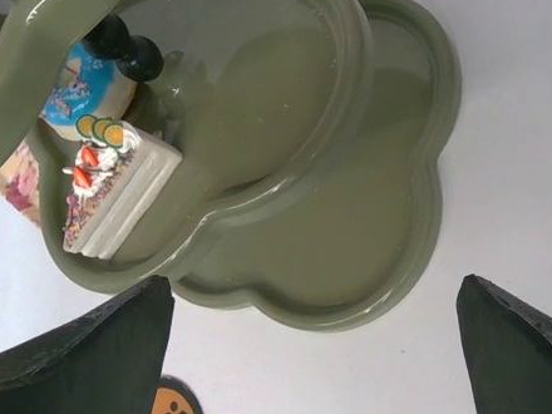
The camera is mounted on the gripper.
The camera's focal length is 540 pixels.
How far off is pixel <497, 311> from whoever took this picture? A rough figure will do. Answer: 11 centimetres.
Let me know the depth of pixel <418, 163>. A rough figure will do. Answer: 35 centimetres.
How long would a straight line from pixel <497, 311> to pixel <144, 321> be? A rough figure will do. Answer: 8 centimetres.
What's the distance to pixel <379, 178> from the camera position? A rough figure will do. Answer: 37 centimetres.
